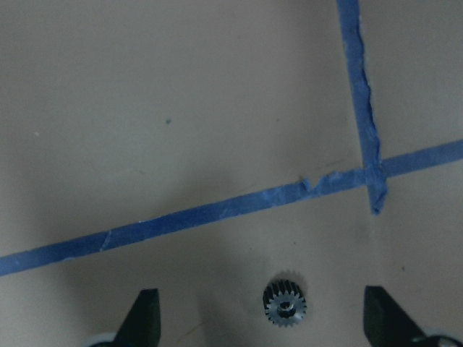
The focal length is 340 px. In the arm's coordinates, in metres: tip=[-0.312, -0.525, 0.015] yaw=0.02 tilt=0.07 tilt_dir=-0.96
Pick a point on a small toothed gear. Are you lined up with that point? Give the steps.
Small toothed gear: at (285, 306)
Going straight down, the gripper lands at: (255, 276)
Gap right in the image ≈ 0.015 m
Gap up in the image ≈ -0.015 m
Image right, in the arm's axes = (cos(yaw), sin(yaw)) = (cos(0.02), sin(0.02)) = (1.000, 0.020)
Image up, in the arm's axes = (-sin(yaw), cos(yaw)) = (-0.020, 1.000)
Move = gap right × image right + gap up × image up = 0.015 × (1.000, 0.020) + (-0.015) × (-0.020, 1.000) = (0.015, -0.015) m
Target = tip + move = (-0.312, -0.525) + (0.015, -0.015) = (-0.297, -0.540) m
Length of the move = √(0.015² + (-0.015)²) = 0.021 m
Lined up (within 0.02 m)? 0.021 ≥ 0.02, so no
